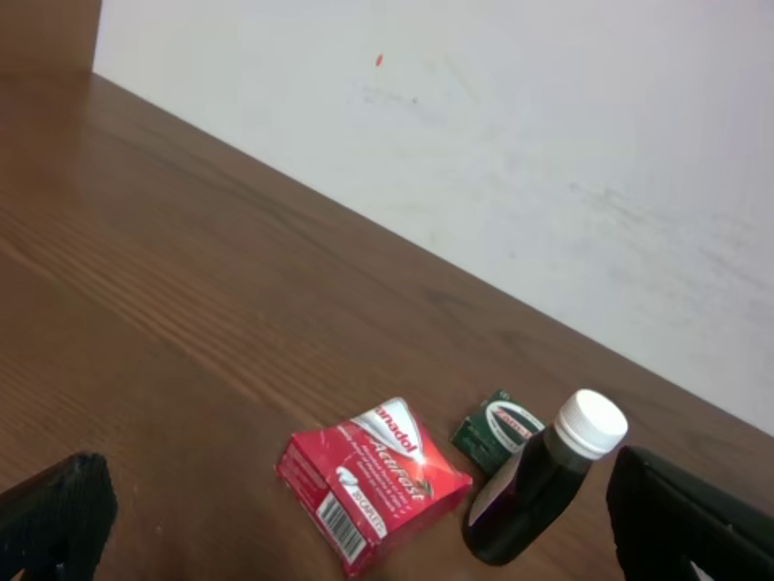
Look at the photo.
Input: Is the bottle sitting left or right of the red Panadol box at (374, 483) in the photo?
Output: right
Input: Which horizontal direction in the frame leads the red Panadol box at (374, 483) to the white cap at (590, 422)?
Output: right
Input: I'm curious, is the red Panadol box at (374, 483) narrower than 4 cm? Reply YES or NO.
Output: NO
